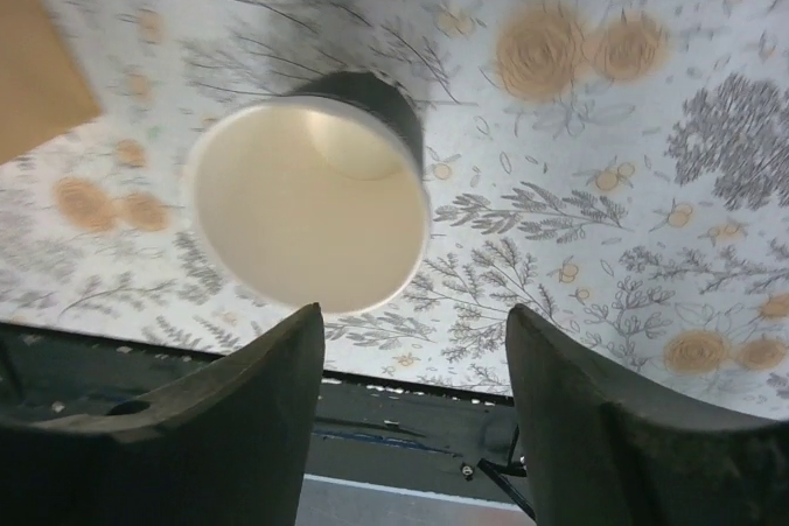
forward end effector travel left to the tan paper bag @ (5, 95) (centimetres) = 12
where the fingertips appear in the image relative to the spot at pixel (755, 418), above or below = above
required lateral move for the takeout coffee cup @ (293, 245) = left
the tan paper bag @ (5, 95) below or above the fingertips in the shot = above
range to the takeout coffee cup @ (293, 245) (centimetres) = 22
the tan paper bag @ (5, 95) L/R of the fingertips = left
